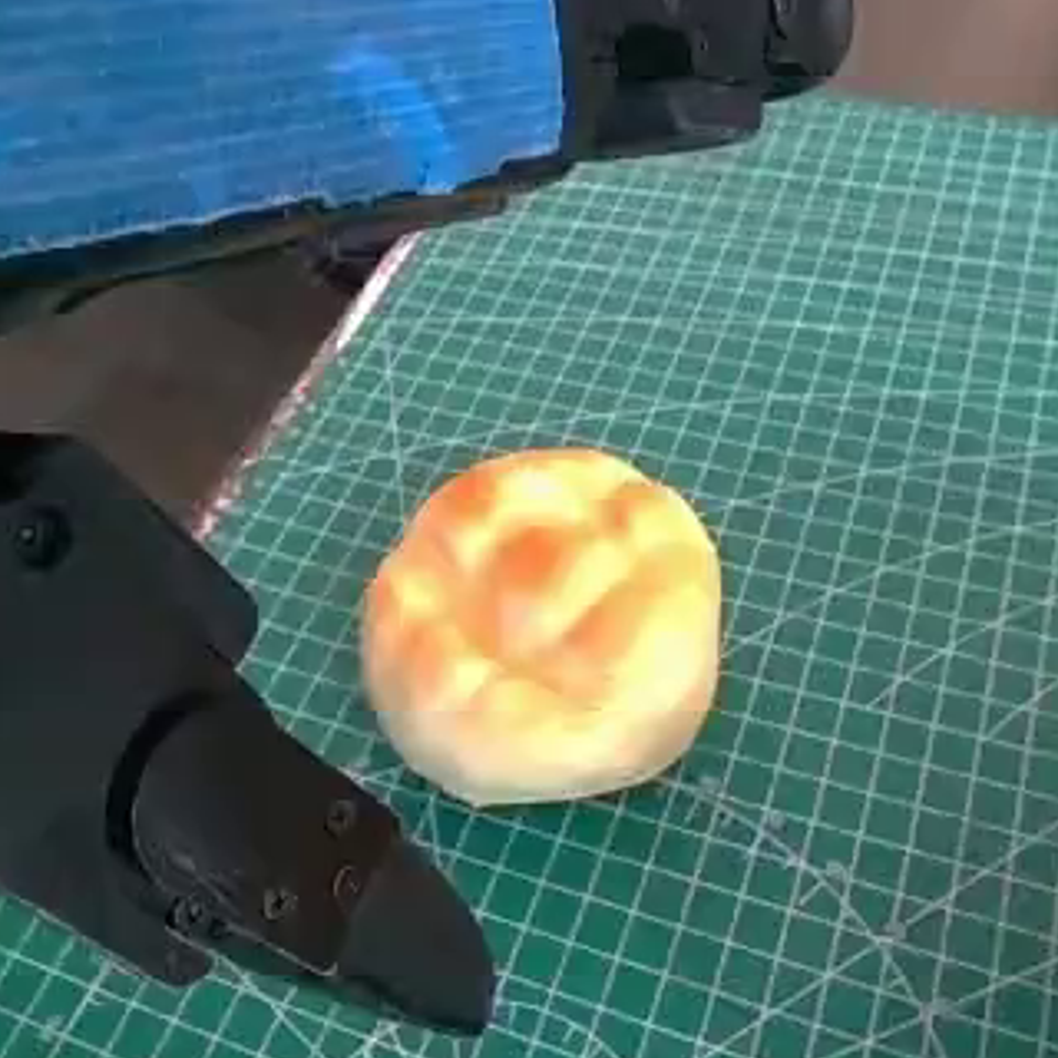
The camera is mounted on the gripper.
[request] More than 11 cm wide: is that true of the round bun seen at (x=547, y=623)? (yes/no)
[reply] No.
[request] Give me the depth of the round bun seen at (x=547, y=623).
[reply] Roughly 25.7 cm.
